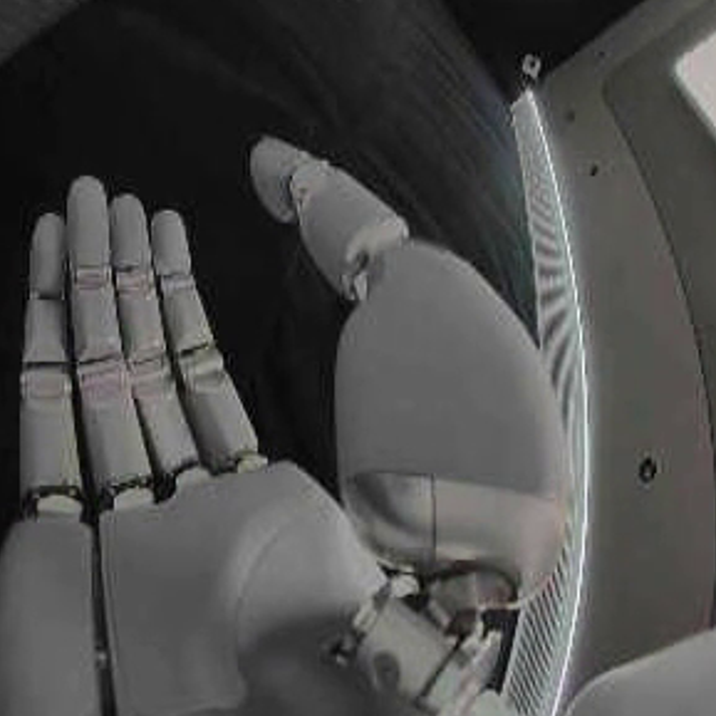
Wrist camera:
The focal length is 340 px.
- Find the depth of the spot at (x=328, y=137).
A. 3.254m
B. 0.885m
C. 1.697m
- B.
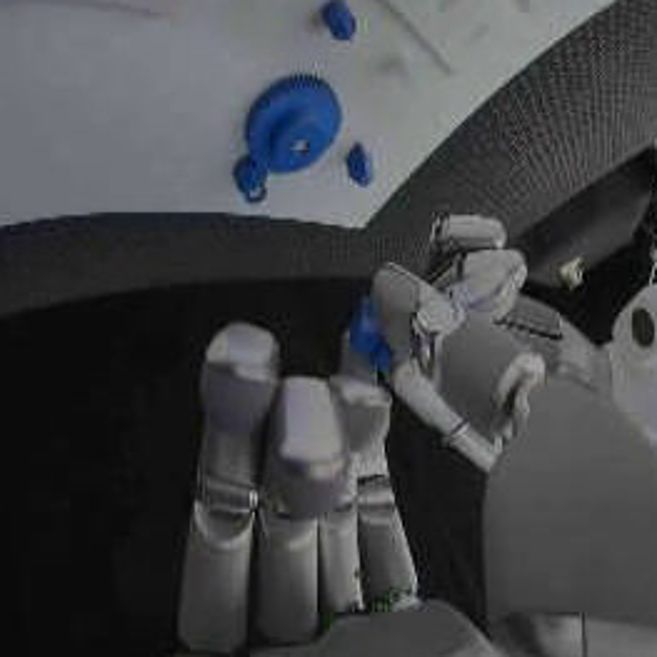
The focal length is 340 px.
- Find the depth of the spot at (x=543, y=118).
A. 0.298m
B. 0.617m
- A.
